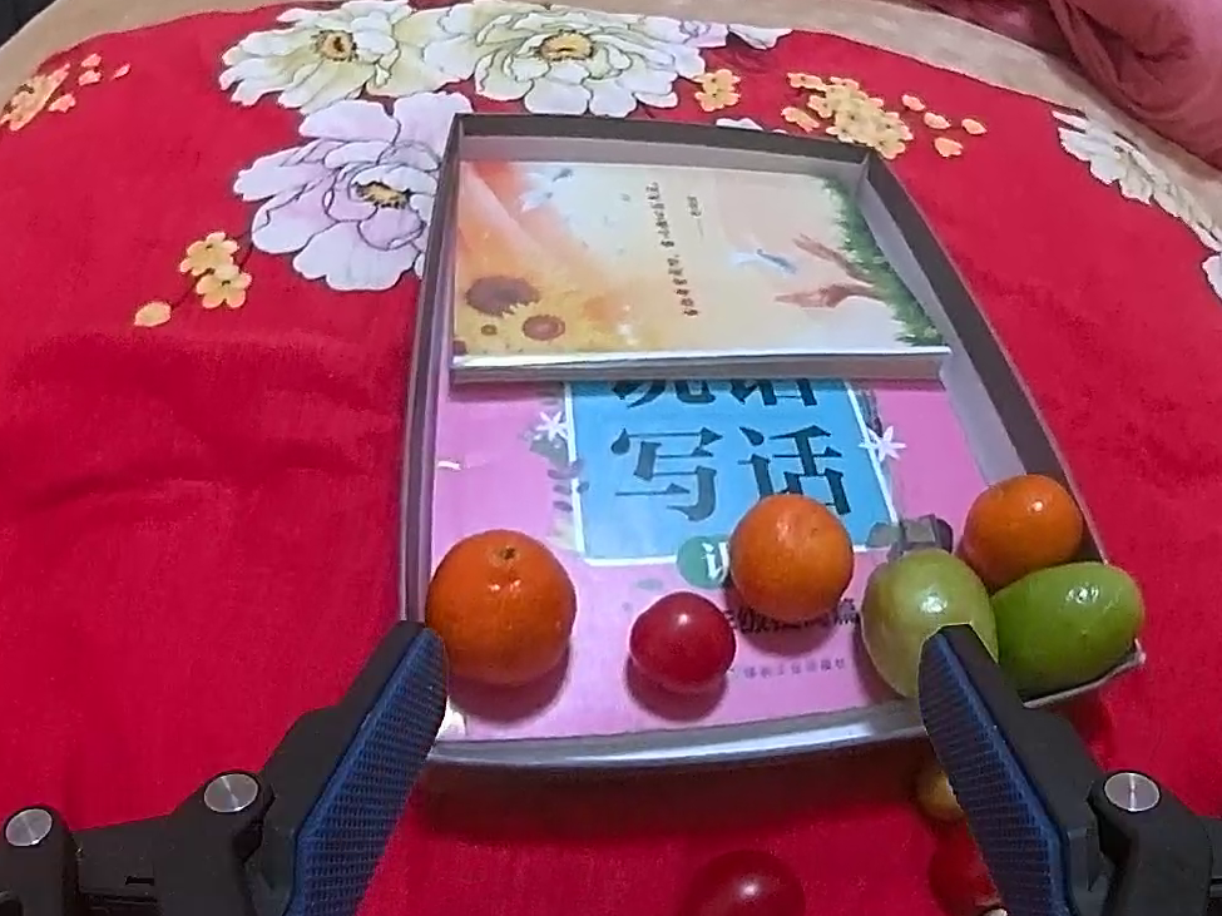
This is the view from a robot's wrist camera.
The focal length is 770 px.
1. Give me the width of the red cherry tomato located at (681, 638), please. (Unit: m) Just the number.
0.028
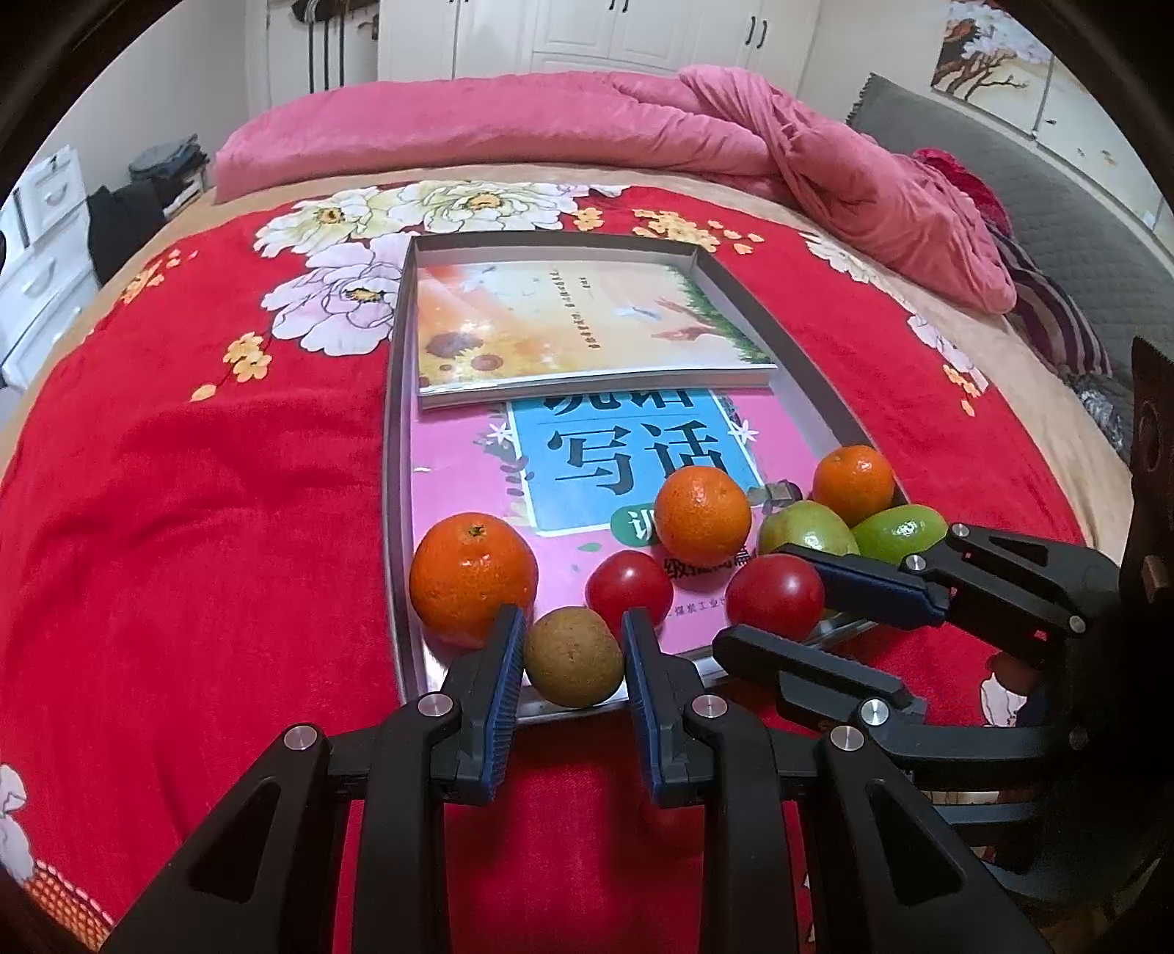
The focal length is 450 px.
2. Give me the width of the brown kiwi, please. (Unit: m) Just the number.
0.023
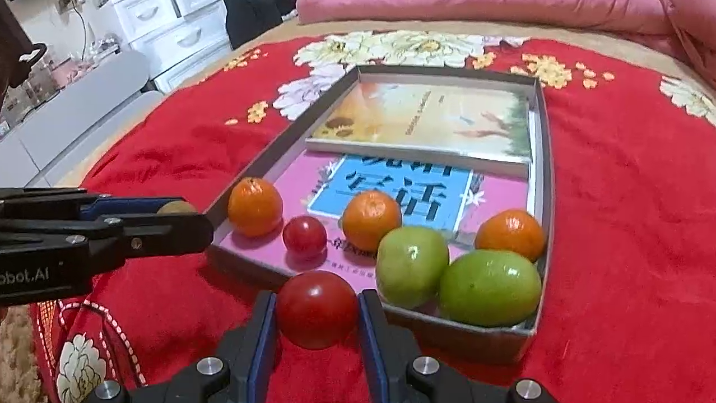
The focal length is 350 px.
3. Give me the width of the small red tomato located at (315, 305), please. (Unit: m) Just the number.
0.026
